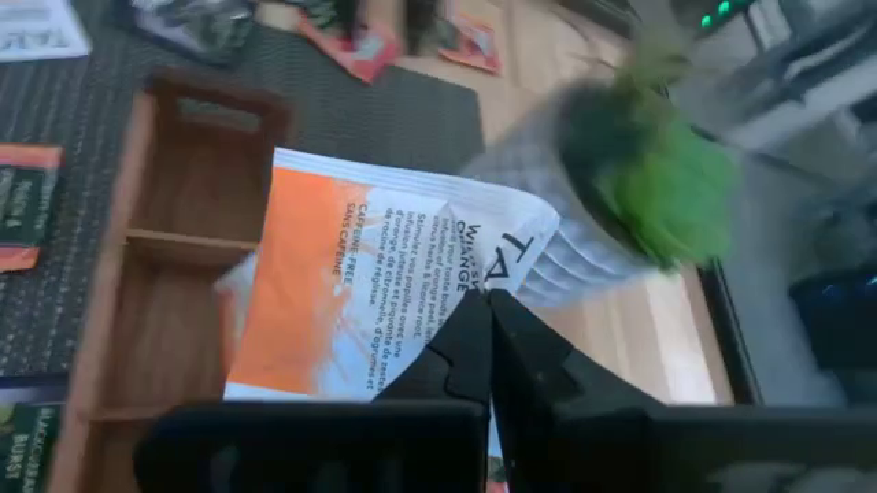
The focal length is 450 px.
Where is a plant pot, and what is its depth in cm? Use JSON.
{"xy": [592, 258], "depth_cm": 25.3}
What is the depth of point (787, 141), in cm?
353.0
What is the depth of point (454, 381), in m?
0.064
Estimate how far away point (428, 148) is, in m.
0.368
